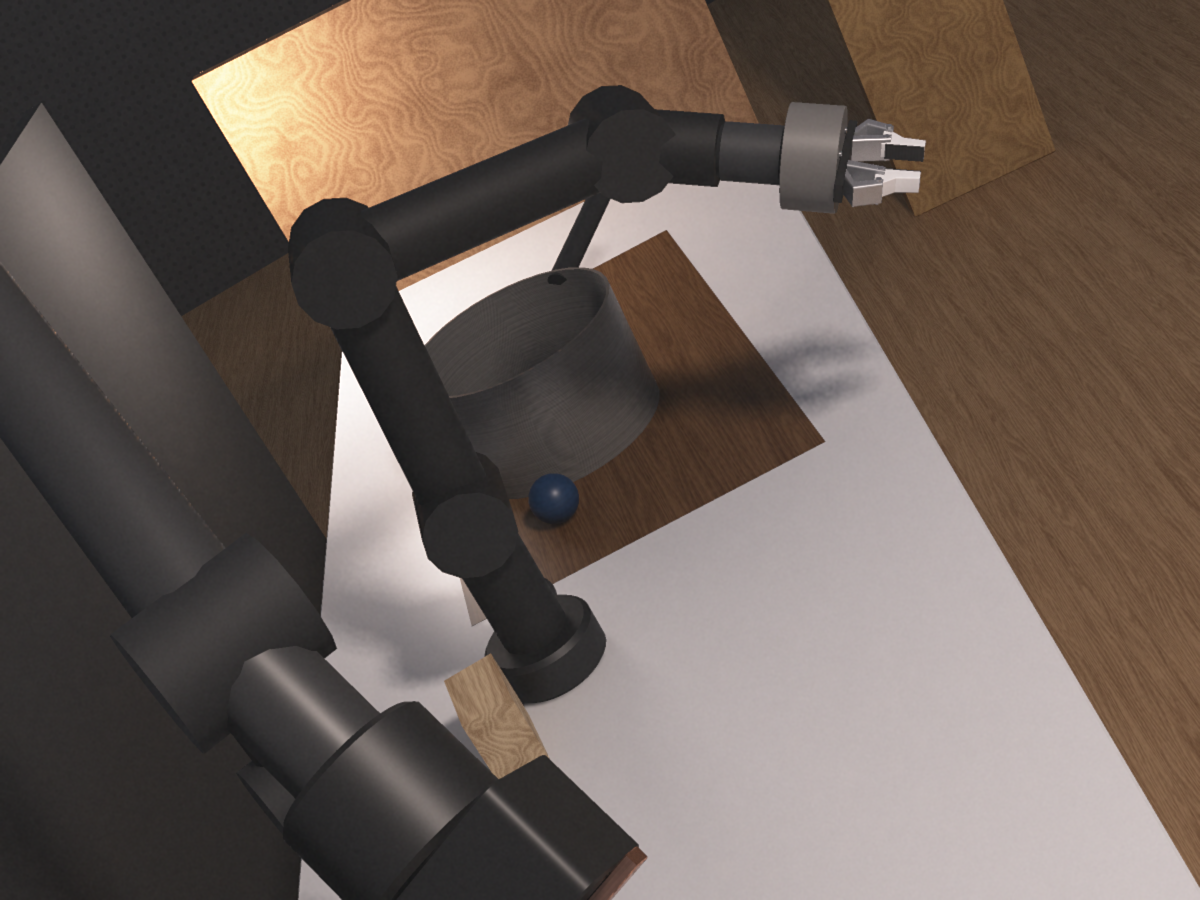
width of the ball at (553, 498)?
A: 0.35 metres
B: 0.08 metres
C: 0.04 metres
D: 0.17 metres
C
Is the pot at (562, 392) or the block at (494, 717) the nearer one?
A: the block
B: the pot
A
Looking at this photo, what's the depth of the ball at (553, 498)?
A: 1.43 metres
B: 3.02 metres
A
